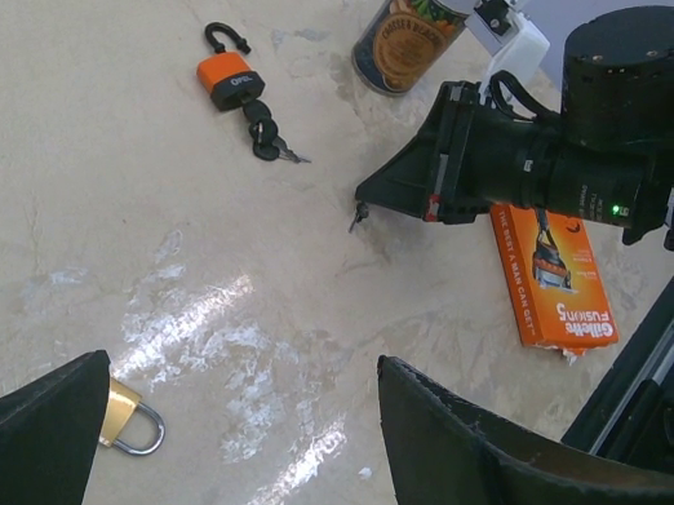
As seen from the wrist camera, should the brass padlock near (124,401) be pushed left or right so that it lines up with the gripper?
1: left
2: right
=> 2
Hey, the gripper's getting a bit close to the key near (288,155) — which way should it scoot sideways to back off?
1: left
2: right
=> 1
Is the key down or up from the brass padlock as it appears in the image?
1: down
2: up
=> 2
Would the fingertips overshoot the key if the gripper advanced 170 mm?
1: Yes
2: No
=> 2
